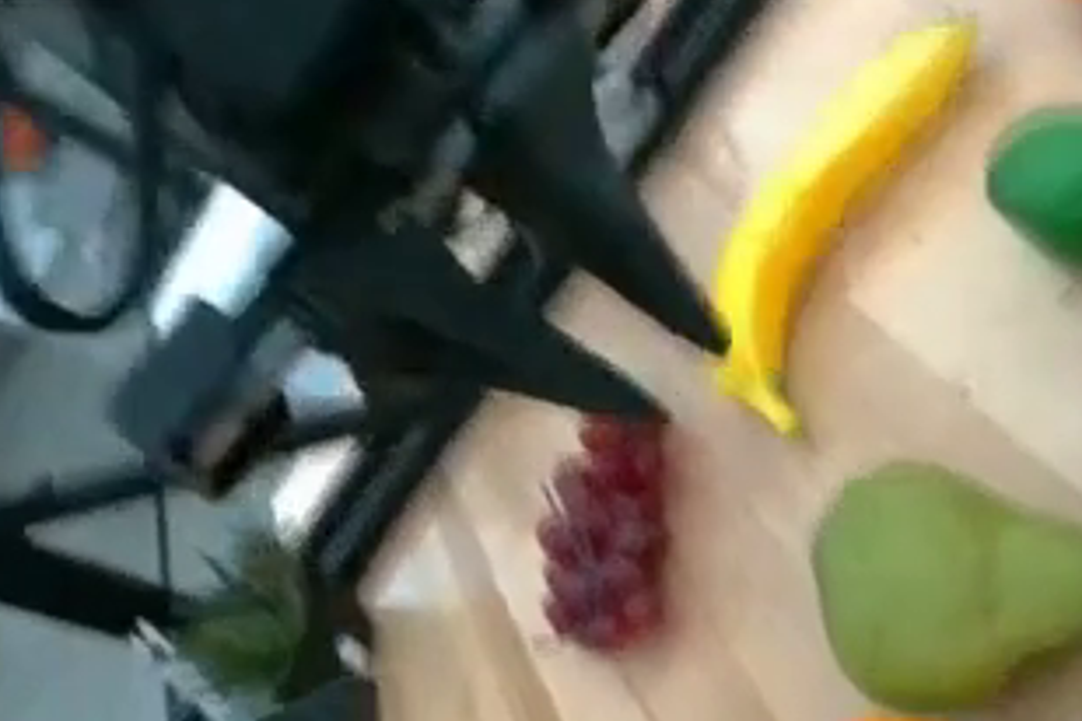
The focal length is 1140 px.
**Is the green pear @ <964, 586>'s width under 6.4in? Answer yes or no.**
Yes

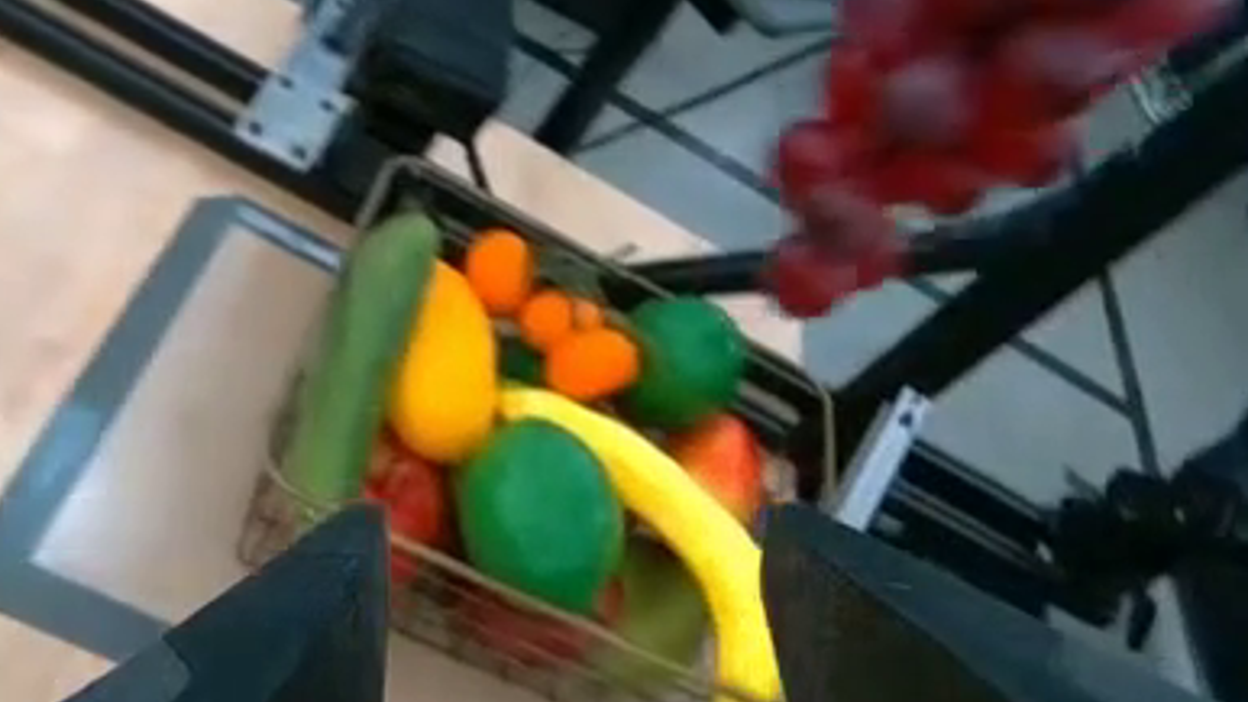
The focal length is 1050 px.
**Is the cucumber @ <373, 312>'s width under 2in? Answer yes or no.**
Yes

